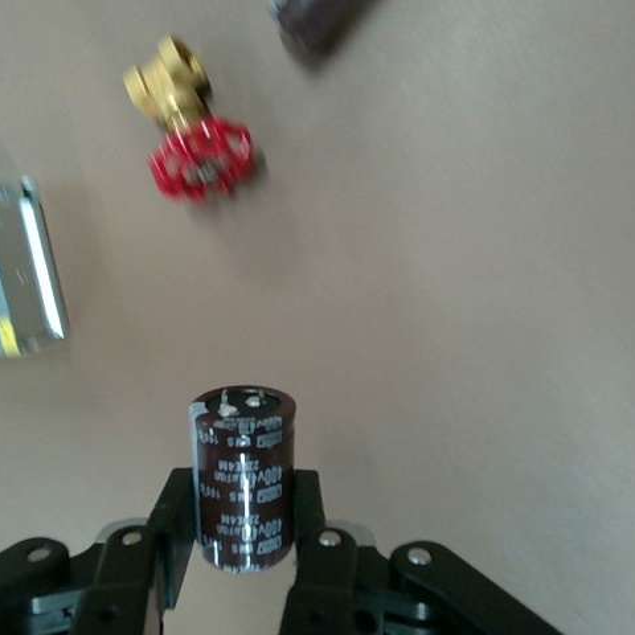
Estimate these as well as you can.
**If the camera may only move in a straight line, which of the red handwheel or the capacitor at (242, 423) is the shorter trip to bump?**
the capacitor

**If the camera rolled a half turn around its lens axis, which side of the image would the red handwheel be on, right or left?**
right

